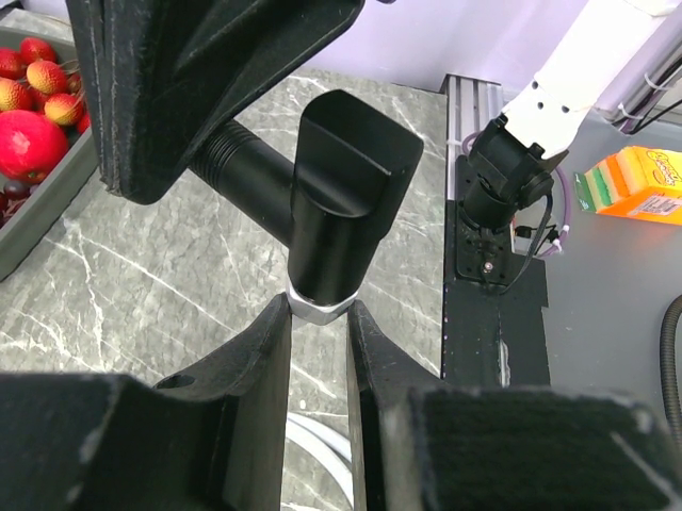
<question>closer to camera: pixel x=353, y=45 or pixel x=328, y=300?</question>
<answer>pixel x=328, y=300</answer>
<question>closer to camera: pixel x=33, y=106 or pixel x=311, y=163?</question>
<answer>pixel x=311, y=163</answer>
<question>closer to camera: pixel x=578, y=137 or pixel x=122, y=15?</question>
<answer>pixel x=122, y=15</answer>
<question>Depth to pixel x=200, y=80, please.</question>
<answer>9.6 cm</answer>
